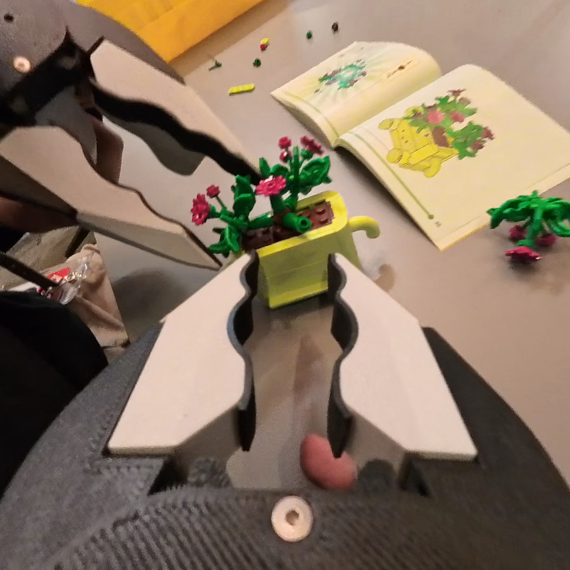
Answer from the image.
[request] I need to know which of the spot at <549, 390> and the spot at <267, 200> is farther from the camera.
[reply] the spot at <267, 200>
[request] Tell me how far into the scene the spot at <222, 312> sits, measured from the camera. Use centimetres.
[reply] 9.8 centimeters
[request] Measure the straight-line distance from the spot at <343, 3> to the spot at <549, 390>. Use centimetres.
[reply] 49.2 centimeters
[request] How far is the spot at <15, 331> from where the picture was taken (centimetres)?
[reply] 26.4 centimeters
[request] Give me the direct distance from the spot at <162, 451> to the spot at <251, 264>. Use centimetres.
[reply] 7.2 centimeters
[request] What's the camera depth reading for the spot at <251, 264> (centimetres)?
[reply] 12.4 centimeters
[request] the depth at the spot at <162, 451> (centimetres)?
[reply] 6.3 centimeters
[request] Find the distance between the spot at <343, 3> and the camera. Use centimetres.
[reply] 42.2 centimeters
